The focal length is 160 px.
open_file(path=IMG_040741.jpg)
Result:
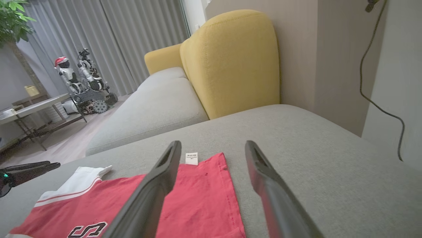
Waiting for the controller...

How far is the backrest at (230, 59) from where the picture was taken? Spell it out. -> Five hundred eighty-nine millimetres.
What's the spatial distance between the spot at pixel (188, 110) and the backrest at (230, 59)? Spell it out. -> Three hundred five millimetres.
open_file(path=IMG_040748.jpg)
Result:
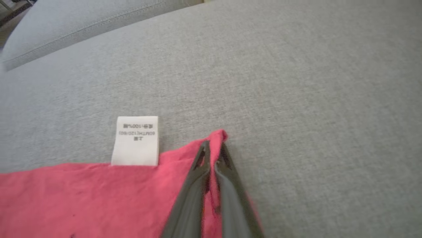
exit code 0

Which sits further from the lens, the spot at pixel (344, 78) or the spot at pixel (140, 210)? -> The spot at pixel (344, 78).
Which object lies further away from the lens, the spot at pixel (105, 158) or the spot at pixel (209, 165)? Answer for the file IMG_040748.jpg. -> The spot at pixel (105, 158).
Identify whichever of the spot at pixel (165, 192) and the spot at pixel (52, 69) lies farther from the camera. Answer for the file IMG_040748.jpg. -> The spot at pixel (52, 69).
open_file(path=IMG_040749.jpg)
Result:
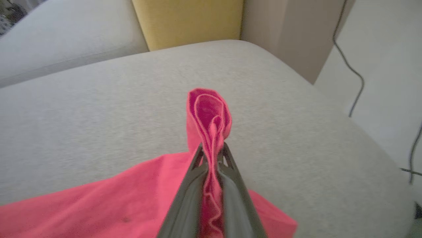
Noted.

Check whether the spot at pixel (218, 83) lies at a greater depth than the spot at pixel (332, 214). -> Yes.
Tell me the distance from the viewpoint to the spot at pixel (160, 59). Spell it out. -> Three hundred seventy-seven millimetres.
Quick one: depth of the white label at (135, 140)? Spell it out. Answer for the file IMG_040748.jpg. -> One hundred ten millimetres.
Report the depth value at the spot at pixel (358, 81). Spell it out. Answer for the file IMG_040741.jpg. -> Five hundred thirty-four millimetres.
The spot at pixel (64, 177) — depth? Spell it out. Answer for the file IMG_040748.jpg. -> One hundred six millimetres.
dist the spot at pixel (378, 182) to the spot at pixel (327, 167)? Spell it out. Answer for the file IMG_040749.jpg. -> Sixty-two millimetres.
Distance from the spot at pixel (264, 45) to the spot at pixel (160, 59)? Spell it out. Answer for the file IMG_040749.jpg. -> Three hundred seventeen millimetres.
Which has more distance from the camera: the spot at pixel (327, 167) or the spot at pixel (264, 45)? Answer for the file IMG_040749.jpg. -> The spot at pixel (264, 45).
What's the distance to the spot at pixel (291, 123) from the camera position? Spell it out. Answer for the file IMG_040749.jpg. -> Two hundred thirty-nine millimetres.
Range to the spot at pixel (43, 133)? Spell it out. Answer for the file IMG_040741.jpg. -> Two thousand ninety-eight millimetres.
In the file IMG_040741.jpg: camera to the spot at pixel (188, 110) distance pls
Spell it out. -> Seven hundred seventy-seven millimetres.
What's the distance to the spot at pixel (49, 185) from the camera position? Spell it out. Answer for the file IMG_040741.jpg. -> Four hundred nine millimetres.
